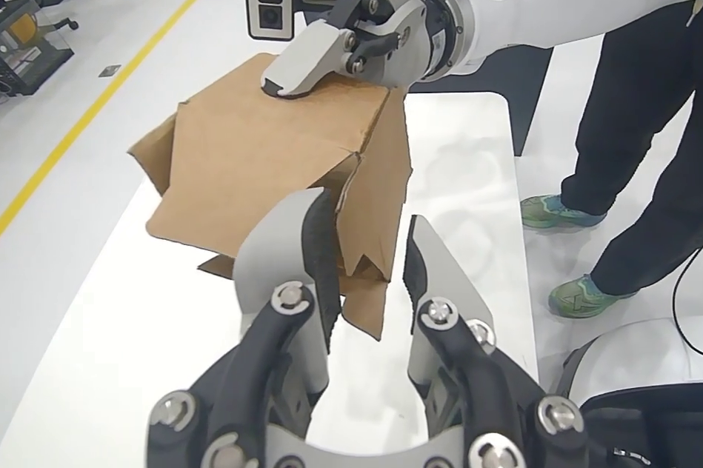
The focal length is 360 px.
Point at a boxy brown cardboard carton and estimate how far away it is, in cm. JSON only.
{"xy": [235, 149], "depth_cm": 14.3}
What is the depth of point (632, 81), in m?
0.666
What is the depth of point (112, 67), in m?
2.185
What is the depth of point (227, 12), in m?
2.395
